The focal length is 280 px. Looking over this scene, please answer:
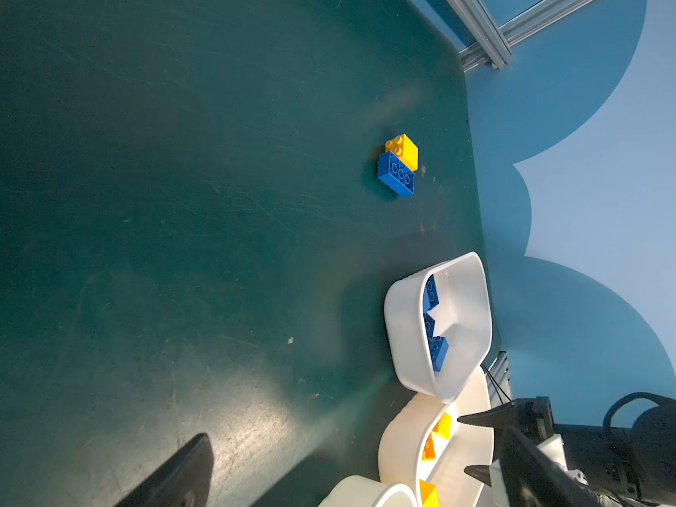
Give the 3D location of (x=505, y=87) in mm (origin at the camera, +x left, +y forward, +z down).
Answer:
(-398, 676, -364)

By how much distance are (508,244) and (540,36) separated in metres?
0.428

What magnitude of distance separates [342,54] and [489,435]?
1.844 ft

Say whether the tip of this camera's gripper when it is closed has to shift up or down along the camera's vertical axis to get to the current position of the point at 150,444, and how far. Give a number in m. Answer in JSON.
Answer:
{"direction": "down", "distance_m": 0.056}

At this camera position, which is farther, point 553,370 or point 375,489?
point 553,370

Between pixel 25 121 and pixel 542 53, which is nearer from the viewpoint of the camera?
pixel 25 121

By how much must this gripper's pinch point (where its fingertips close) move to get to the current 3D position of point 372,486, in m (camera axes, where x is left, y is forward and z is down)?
(-0.028, 0.172, 0.155)

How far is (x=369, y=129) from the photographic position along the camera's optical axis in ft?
1.267

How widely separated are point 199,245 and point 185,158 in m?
0.059

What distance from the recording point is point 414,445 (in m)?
0.300

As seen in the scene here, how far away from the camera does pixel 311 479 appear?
0.857 feet

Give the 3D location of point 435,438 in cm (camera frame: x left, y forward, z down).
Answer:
(-15.7, 42.5, 27.6)

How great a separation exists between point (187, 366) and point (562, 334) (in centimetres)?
81.3

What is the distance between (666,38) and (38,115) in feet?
2.896

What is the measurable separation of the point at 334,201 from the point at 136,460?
257 mm

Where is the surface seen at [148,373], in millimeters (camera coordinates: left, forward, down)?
(121, 187, 73)

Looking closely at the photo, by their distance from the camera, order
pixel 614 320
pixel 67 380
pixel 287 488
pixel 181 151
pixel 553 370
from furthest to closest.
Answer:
pixel 553 370 → pixel 614 320 → pixel 287 488 → pixel 181 151 → pixel 67 380

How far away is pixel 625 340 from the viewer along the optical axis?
58.2 cm

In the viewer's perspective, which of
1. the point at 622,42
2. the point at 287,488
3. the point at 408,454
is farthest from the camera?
the point at 622,42

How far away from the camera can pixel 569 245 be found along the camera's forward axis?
629mm

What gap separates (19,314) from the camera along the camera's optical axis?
0.504ft

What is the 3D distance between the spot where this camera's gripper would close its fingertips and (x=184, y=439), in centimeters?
16.5

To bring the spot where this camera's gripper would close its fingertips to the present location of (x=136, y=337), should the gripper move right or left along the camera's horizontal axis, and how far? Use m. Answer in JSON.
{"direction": "left", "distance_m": 0.132}

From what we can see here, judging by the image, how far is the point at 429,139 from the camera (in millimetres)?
516

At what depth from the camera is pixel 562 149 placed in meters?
0.620

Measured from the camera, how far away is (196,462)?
8.0 centimetres

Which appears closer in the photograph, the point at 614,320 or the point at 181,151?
the point at 181,151
